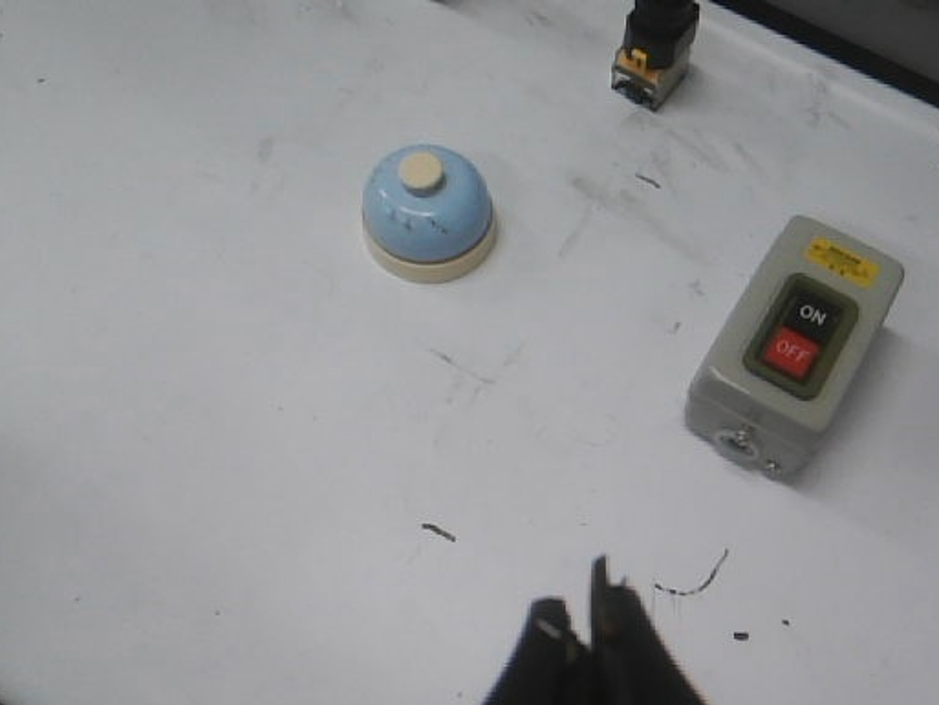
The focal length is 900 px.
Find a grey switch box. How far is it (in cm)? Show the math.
Pixel: (778, 370)
Edge pixels: (732, 458), (847, 237)
Size in pixels = sqrt((847 - 732)**2 + (458 - 237)**2) = 249 px
True size ~ 10.7 cm
Depth = focal length * true size / size in pixels = 900 * 10.7 / 249 = 38.7 cm
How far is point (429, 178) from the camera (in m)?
0.40
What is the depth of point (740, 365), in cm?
36.0
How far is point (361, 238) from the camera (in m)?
0.43
